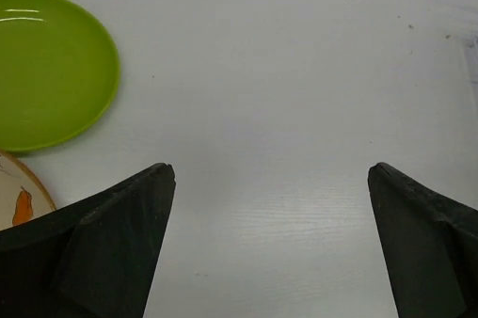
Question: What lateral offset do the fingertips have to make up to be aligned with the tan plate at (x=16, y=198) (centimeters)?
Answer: 19.8 cm left.

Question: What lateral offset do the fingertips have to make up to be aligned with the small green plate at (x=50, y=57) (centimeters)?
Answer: 20.3 cm left.

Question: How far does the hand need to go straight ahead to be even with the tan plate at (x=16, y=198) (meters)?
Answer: About 0.052 m.

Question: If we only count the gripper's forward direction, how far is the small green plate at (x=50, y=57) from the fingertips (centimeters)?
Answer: About 17.3 cm.

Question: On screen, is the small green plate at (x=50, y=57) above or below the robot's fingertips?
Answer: Above.

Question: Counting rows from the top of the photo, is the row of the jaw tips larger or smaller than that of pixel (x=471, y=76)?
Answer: Larger.

